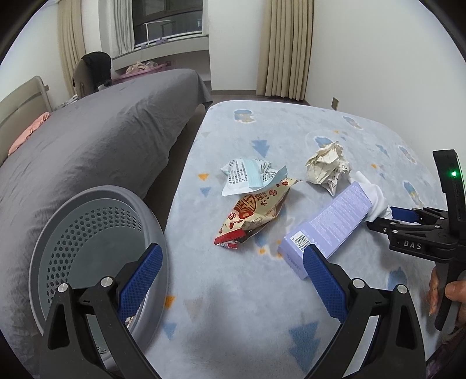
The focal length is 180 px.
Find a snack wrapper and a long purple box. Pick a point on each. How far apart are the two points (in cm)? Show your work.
Snack wrapper: pixel (256, 209), depth ~ 20.6 cm
Long purple box: pixel (331, 226), depth ~ 16.5 cm
Gap across the image ~ 7.7 cm
Depth gap = 20.6 - 16.5 = 4.1 cm
Distance = sqrt(gap across the image**2 + depth gap**2) = sqrt(7.7**2 + 4.1**2) = 8.7 cm
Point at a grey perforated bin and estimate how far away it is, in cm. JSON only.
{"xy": [104, 228], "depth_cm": 27.1}
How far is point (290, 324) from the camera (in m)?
0.130
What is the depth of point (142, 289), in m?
0.077
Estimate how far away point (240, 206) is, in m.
0.203
